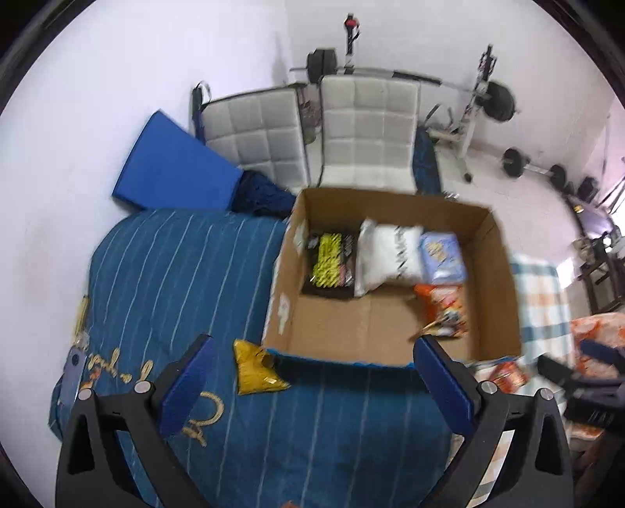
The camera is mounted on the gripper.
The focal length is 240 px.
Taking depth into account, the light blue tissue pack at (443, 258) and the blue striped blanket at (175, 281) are 18.1 inches apart.
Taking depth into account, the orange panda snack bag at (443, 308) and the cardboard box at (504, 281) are 4.7 inches apart.
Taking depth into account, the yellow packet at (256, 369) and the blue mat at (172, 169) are 23.1 inches apart.
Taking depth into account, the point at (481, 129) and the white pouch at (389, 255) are 82.5 inches apart.
